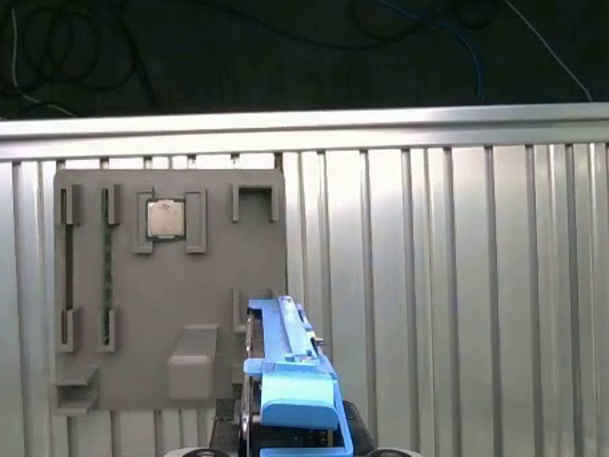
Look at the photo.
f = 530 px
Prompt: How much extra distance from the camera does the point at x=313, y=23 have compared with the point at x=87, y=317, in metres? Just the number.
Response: 0.878

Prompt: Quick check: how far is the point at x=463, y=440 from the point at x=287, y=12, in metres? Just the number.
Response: 1.118

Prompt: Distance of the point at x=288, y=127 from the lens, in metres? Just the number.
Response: 0.488

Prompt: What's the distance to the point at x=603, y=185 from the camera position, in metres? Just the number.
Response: 0.530

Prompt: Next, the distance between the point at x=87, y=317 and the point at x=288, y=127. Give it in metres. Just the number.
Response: 0.251

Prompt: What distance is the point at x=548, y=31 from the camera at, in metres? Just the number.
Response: 1.409

